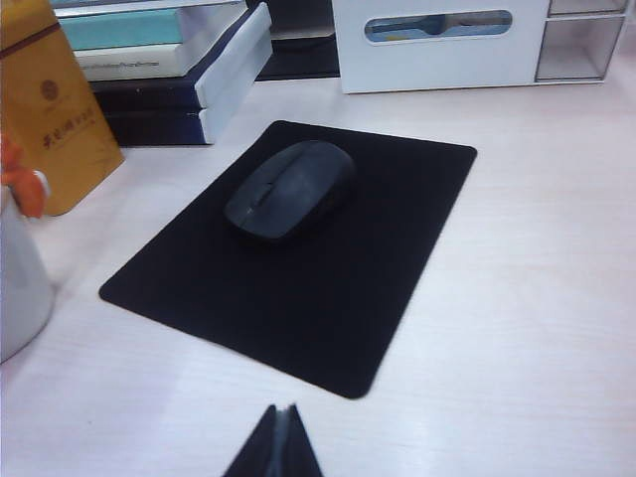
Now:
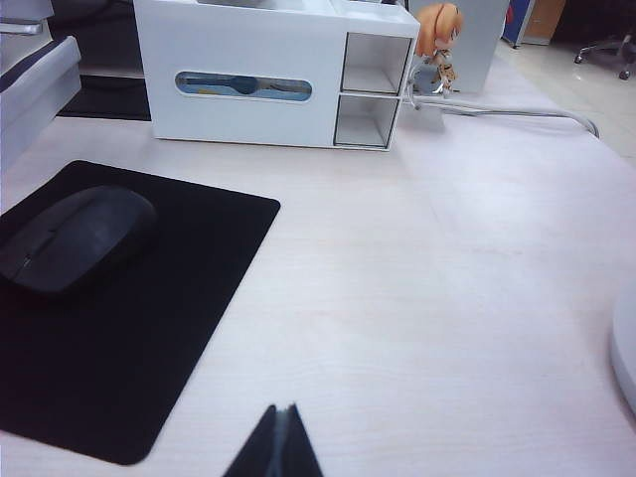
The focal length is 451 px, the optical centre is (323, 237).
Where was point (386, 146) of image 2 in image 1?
[601, 77]
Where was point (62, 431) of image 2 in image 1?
[292, 361]
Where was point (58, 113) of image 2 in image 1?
[256, 79]
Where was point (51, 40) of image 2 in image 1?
[247, 8]
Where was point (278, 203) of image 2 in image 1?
[475, 150]
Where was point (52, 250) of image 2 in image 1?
[271, 201]
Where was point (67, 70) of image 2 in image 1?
[261, 36]
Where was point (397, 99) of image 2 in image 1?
[622, 18]
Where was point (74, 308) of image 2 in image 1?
[290, 254]
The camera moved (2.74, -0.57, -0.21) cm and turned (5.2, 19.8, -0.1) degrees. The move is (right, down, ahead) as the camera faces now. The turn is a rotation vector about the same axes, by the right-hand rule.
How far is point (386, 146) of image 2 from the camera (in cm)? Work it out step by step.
Match in image 1: (601, 77)
Lens distortion: small
Corrected for the turn = (601, 77) rotated by (-5.2, -19.8, 0.1) degrees = (414, 140)
Parallax in x = 414 - 386 = 28 px
Pixels from centre = 414 - 323 = 91 px
Depth = (focal length * move right - pixels from centre * move ahead) / parallax = (451 * 2.74 - 91 * (-0.21)) / 28 = (1235.74 - (-19.11)) / 28 = 1254.85 / 28 = 44.8 cm
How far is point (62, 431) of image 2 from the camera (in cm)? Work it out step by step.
Match in image 1: (292, 361)
Lens distortion: small
Corrected for the turn = (292, 361) rotated by (-5.2, -19.8, 0.1) degrees = (120, 420)
Parallax in x = 120 - 62 = 58 px
Pixels from centre = 120 - 323 = -203 px
Depth = (focal length * move right - pixels from centre * move ahead) / parallax = (451 * 2.74 - (-203) * (-0.21)) / 58 = (1235.74 - 42.63) / 58 = 1193.11 / 58 = 20.6 cm
